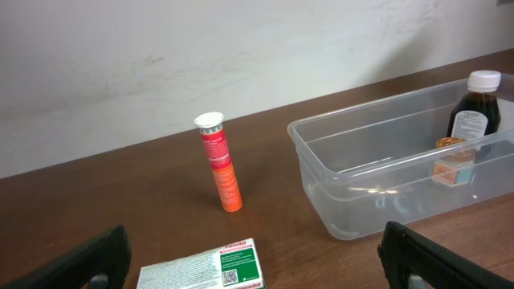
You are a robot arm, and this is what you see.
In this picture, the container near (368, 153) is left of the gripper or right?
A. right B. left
A. right

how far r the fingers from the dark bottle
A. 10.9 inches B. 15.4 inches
B. 15.4 inches

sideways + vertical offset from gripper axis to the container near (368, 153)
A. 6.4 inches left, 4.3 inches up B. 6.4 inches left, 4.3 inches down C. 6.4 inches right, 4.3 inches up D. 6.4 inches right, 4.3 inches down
D. 6.4 inches right, 4.3 inches down

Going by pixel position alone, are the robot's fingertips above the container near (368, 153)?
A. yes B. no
B. no

